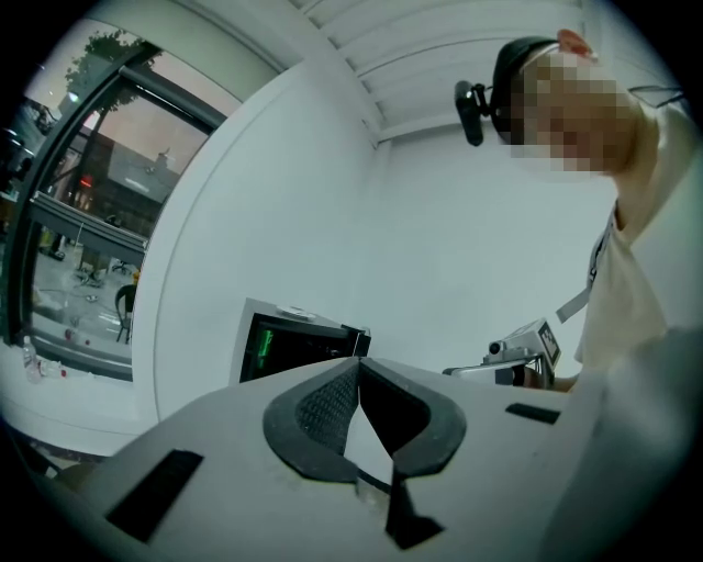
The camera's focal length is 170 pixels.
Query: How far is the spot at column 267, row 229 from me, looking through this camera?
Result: 27.7 inches
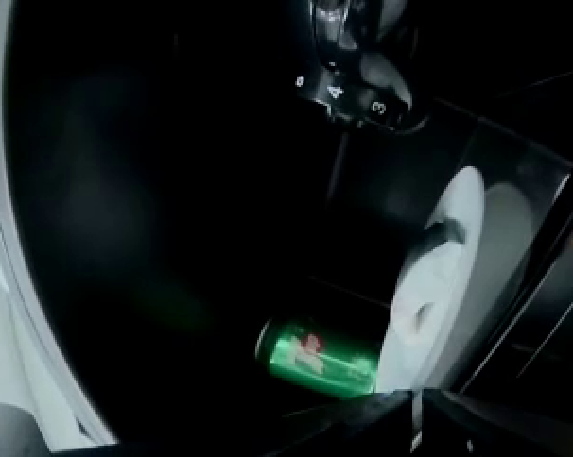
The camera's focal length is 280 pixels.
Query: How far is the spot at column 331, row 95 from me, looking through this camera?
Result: 3.3 inches
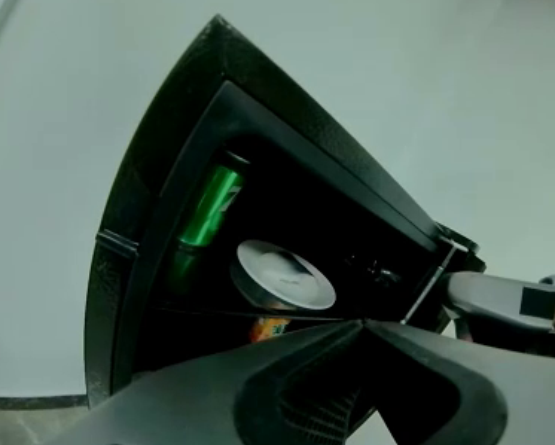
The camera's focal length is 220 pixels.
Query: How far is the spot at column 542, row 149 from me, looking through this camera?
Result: 13.2 inches
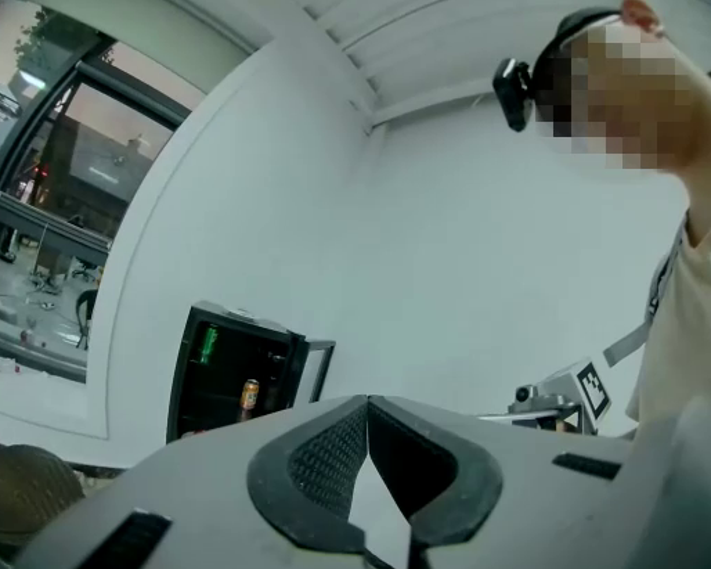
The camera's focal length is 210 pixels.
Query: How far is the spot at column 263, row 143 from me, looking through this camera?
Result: 35.6 inches
